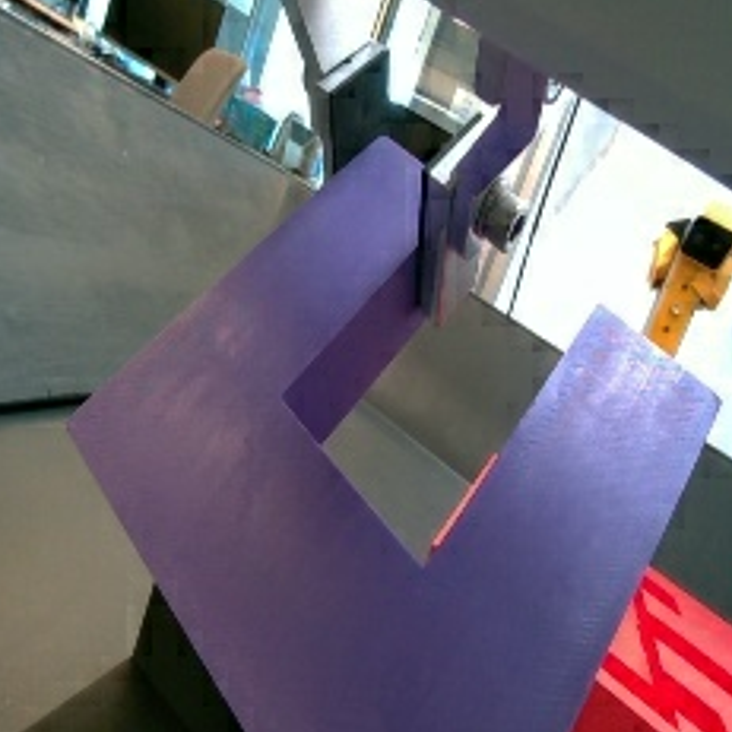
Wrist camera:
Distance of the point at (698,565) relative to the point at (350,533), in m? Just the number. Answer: 0.501
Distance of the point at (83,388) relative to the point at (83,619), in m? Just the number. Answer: 0.143
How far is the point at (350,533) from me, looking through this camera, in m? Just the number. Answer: 0.124
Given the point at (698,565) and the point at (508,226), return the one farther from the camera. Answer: point at (698,565)
